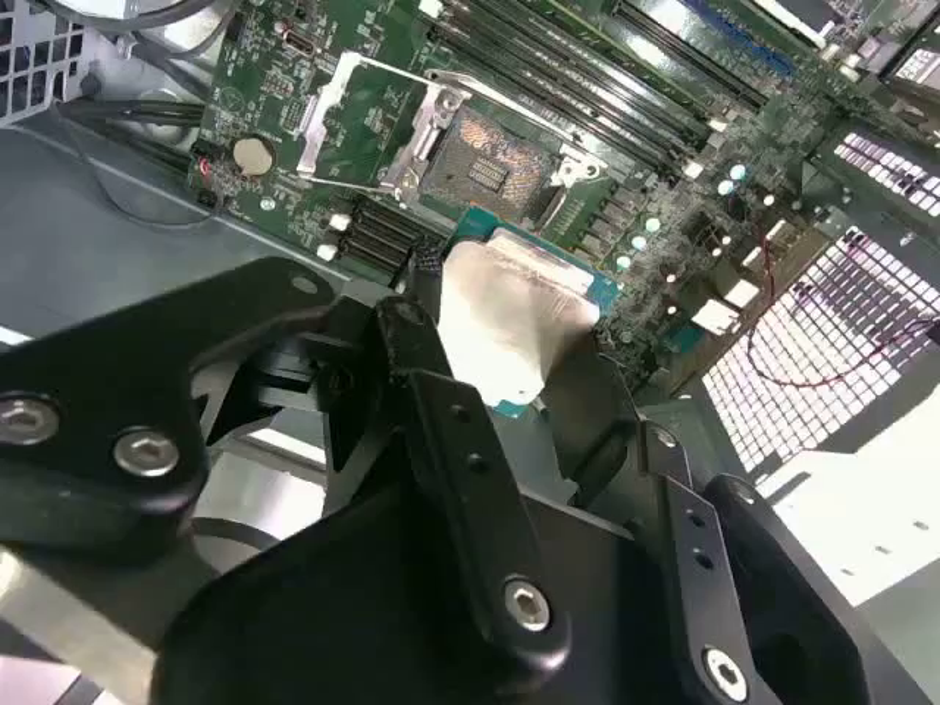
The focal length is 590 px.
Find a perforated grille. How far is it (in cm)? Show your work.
Position in the image: (857, 300)
Endpoints: (735, 442), (908, 269)
Apparent size = sqrt((908 - 735)**2 + (442 - 269)**2) = 245 px
True size ~ 10.9 cm
Distance from the camera = focal length * true size / apparent size = 590 * 10.9 / 245 = 26.2 cm
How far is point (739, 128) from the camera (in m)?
0.295
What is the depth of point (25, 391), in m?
0.062
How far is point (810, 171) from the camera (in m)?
0.305
